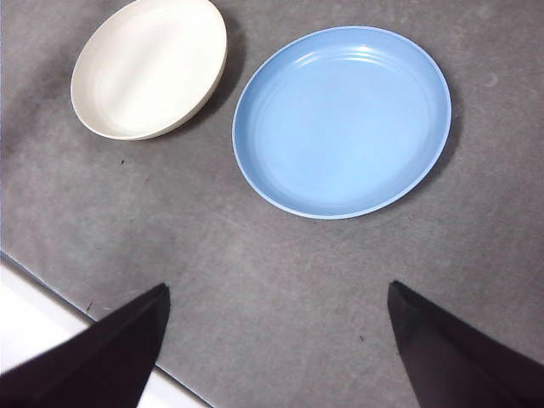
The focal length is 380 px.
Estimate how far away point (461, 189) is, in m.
0.327
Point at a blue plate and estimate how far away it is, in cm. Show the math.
Position in the image: (341, 127)
Edge pixels: (240, 166), (444, 78)
Apparent size = √((444 − 240)² + (166 − 78)²) = 222 px
Physical size ≈ 19.6 cm
Distance from the camera = focal length × physical size ÷ apparent size = 380 × 19.6 ÷ 222 = 33.5 cm
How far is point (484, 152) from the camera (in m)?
0.332
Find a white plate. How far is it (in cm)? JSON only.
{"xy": [148, 70], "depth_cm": 46.1}
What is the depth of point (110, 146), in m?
0.448
